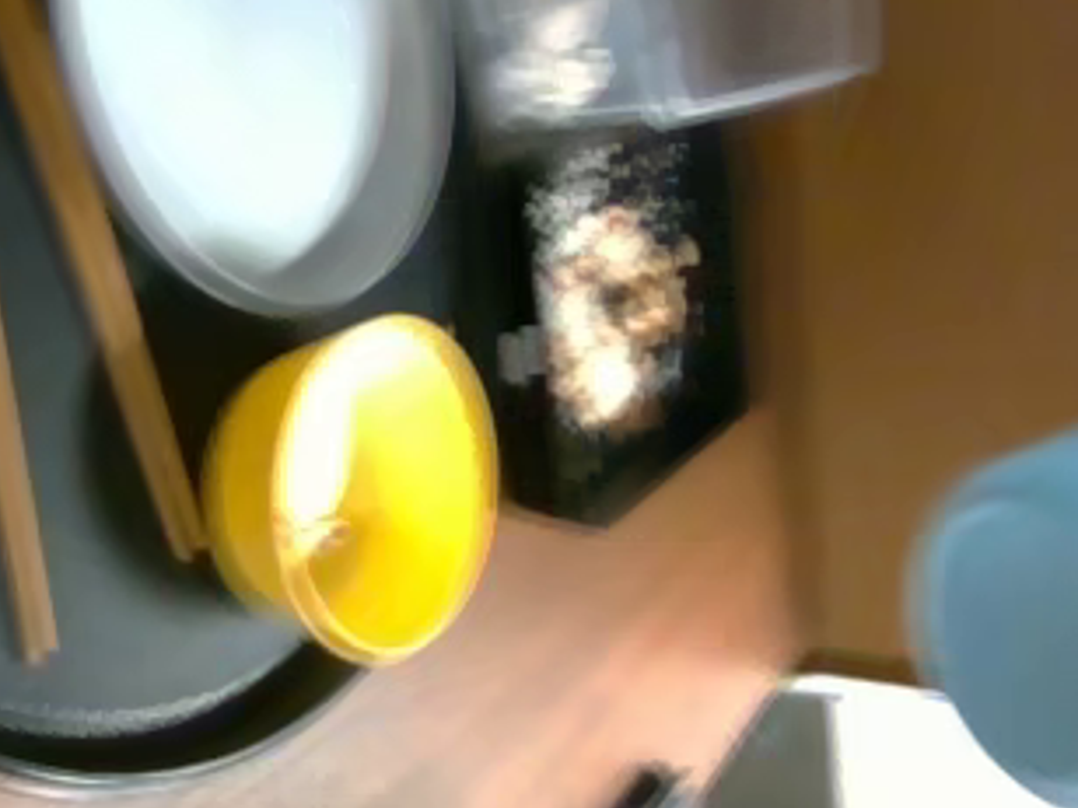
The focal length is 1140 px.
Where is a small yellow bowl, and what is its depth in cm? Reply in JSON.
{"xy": [351, 456], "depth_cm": 43.5}
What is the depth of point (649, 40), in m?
0.438
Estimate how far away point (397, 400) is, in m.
0.436
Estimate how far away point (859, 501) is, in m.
0.800
